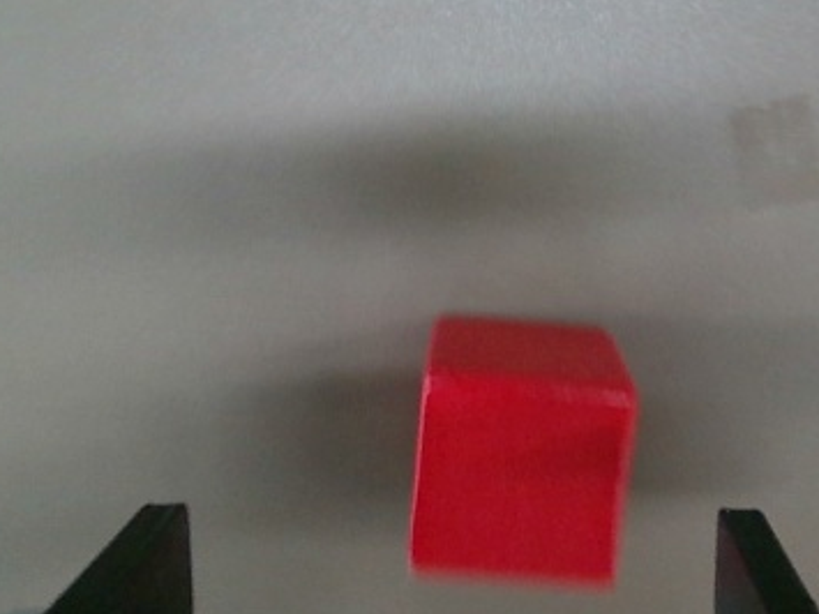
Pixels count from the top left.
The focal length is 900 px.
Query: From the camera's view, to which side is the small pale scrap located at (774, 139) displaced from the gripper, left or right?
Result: right
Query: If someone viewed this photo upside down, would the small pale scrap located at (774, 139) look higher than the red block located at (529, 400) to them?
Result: no
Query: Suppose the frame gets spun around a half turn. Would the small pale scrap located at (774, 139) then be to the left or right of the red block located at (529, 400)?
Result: left
